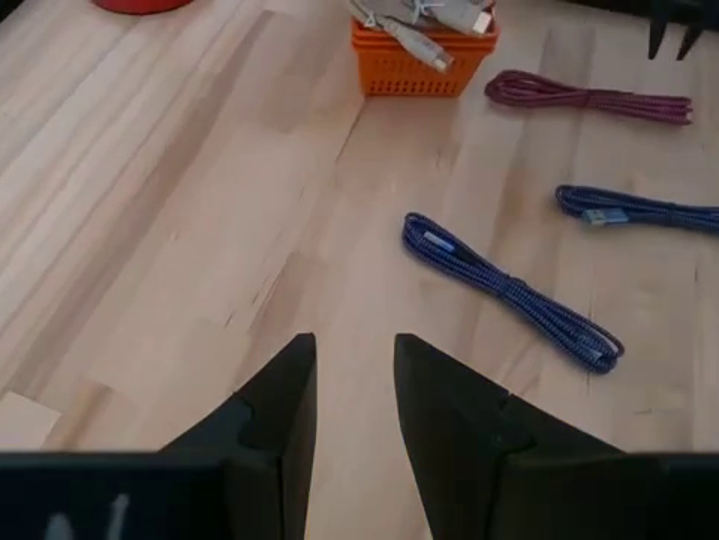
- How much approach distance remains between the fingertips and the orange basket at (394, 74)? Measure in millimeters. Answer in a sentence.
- In the gripper's forward direction, the gap from the tips to the orange basket at (394, 74) measures 341 mm.
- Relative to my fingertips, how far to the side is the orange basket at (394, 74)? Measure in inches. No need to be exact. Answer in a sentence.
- To be in line with the orange basket at (394, 74), the fingertips should slide 2 in right.
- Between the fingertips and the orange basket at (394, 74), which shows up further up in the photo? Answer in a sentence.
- The orange basket at (394, 74) is further up in the photo.
